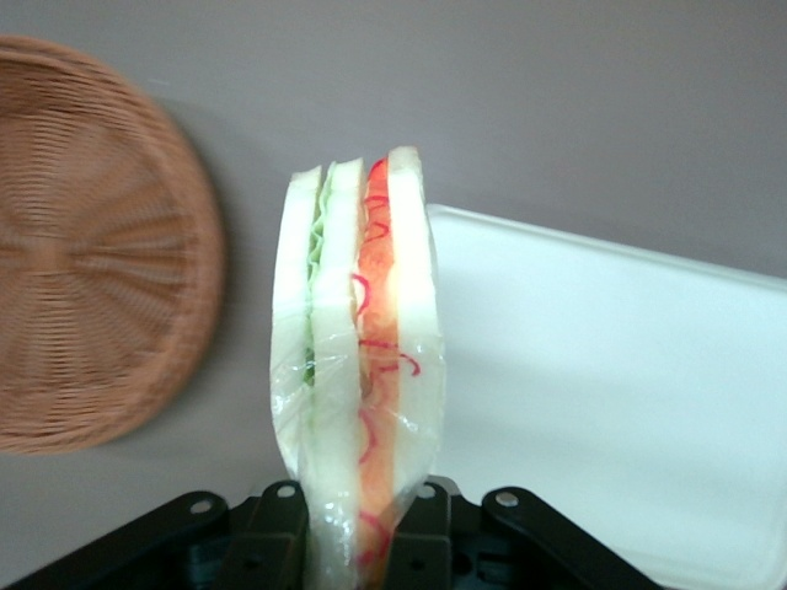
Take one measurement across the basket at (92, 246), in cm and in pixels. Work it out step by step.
Actual size ≈ 25.1 cm
Edge pixels: (113, 73), (113, 438)
Apparent size = 438 - 73 = 365 px
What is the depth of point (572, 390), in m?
0.387
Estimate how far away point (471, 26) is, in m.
0.362
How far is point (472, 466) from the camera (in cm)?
39.6
